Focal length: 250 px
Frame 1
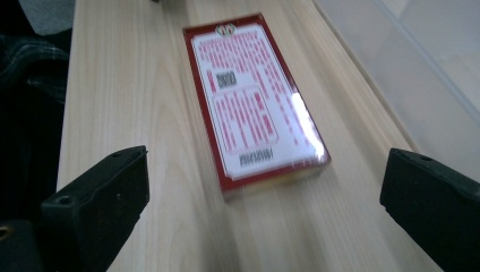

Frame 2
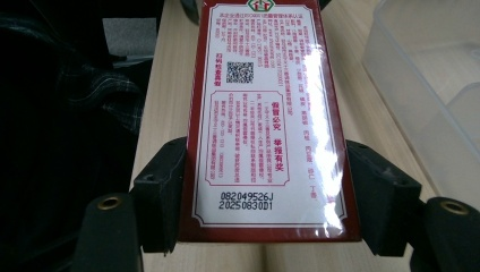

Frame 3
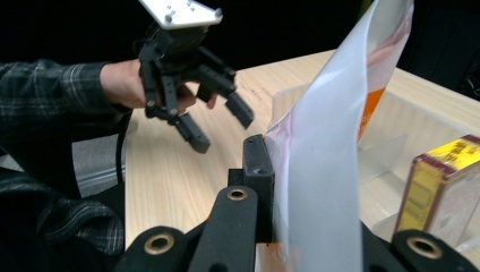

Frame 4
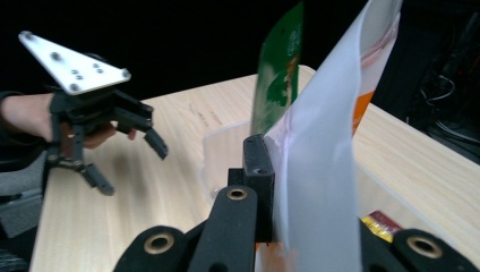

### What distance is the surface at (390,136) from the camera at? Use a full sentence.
Relative to the camera, the surface at (390,136) sits at a depth of 43.4 cm.

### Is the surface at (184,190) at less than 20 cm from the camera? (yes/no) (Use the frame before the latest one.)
no

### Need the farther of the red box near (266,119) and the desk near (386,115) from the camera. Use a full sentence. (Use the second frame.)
Of the red box near (266,119) and the desk near (386,115), the one sitting further away is the desk.

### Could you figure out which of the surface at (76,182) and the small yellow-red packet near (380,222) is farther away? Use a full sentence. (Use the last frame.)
Looking at the surface at (76,182) and the small yellow-red packet near (380,222), the one further back is the surface at (76,182).

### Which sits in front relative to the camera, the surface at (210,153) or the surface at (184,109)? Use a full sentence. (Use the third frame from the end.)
The surface at (210,153) and the surface at (184,109) differ in depth, and the closer of them is the surface at (210,153).

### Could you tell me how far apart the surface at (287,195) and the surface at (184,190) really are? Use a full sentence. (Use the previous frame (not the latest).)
The segment joining the surface at (287,195) and the surface at (184,190) has a length of 27.5 cm.

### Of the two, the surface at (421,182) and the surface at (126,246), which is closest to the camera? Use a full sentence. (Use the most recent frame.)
Of the surface at (126,246) and the surface at (421,182), the one nearer the lens is the surface at (126,246).

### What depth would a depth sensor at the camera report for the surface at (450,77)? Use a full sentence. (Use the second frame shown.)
The surface at (450,77) has a depth from the camera of 22.1 cm.

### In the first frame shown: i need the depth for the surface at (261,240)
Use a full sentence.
The photo places the surface at (261,240) at a depth of 12.9 cm.

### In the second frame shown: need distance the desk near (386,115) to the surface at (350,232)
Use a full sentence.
Measured point to point, the desk near (386,115) and the surface at (350,232) are 16.8 cm apart.

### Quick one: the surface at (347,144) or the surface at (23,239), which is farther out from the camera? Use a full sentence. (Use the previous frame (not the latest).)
Looking at the surface at (23,239) and the surface at (347,144), the one further back is the surface at (23,239).

